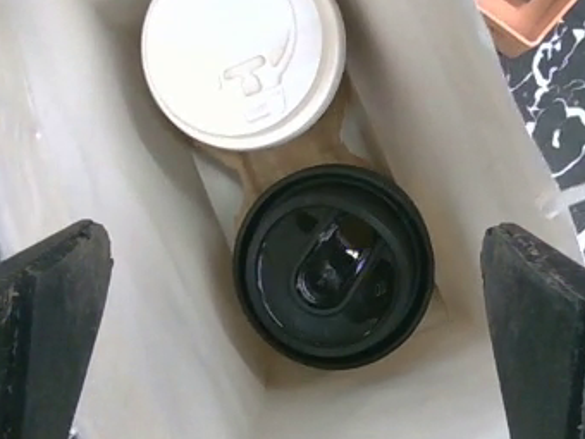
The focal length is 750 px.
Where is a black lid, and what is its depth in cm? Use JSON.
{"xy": [331, 257], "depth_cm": 31.3}
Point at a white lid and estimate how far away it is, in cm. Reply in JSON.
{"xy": [245, 21], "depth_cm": 31.4}
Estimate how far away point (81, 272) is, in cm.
13.5
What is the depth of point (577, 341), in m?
0.095
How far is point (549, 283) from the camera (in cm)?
10.8
